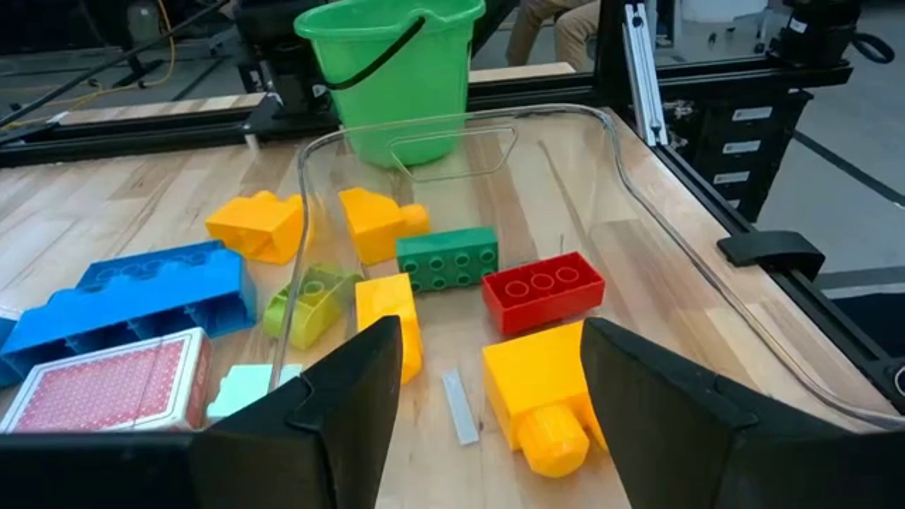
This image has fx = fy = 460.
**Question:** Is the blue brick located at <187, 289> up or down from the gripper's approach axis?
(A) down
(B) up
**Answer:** A

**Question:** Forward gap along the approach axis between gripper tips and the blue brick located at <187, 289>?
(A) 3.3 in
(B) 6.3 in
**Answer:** B

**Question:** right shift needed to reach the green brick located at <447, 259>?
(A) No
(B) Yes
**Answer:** A

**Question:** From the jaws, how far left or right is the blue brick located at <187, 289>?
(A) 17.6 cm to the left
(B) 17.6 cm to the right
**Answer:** A

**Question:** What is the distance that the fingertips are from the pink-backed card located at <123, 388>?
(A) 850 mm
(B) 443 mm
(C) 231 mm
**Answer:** C

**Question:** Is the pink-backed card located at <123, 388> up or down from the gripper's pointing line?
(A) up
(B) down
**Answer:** B

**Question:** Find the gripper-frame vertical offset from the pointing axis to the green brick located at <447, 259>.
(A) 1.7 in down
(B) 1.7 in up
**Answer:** A

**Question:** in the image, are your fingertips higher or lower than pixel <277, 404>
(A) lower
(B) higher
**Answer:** B

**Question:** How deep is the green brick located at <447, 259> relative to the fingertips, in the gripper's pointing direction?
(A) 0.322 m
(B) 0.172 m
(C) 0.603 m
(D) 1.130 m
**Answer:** B

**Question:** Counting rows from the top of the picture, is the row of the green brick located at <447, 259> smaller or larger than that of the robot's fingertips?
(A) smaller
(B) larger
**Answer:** A

